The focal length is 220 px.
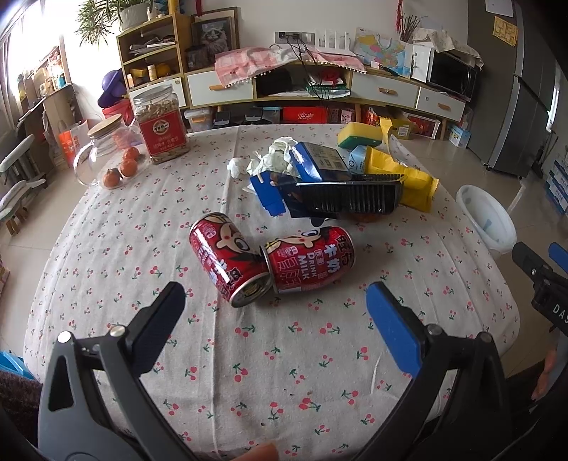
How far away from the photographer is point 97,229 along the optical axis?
0.894 ft

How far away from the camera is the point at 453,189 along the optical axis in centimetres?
82.1

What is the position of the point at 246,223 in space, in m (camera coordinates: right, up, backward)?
(-0.037, -0.001, -0.277)

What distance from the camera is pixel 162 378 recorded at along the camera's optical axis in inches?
5.61

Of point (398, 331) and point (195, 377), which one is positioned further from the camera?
point (195, 377)

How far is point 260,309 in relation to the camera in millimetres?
200

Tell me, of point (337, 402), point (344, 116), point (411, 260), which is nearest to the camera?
point (337, 402)

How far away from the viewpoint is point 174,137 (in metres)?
0.37

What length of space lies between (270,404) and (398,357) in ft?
0.42

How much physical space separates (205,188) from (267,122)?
37.52 inches

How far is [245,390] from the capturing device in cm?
14.3

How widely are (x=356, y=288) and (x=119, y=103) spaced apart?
1543 millimetres

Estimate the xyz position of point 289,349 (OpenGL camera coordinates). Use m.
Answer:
(0.013, -0.113, -0.171)

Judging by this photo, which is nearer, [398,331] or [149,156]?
[398,331]

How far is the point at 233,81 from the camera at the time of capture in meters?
0.96

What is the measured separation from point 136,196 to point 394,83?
138.0 cm

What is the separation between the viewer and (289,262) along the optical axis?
0.605 feet

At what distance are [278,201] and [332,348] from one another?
15.6 centimetres

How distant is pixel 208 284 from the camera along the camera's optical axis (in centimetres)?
21.4

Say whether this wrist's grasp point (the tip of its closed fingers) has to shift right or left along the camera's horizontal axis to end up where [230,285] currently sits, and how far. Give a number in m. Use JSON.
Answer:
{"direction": "left", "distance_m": 0.036}

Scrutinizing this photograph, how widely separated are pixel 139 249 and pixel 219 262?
5.78 inches

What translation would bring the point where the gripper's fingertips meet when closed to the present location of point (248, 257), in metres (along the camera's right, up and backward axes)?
(-0.022, 0.006, -0.053)

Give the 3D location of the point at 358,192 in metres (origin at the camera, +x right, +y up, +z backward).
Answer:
(0.078, 0.029, -0.193)

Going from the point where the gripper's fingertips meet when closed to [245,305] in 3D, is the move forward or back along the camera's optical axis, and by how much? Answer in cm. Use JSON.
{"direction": "forward", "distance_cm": 6.7}

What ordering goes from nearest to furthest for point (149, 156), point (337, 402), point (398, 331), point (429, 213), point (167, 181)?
point (398, 331) < point (337, 402) < point (429, 213) < point (167, 181) < point (149, 156)

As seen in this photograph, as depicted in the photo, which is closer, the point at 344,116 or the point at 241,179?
the point at 241,179

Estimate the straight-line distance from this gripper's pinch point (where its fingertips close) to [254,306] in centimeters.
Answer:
8.8
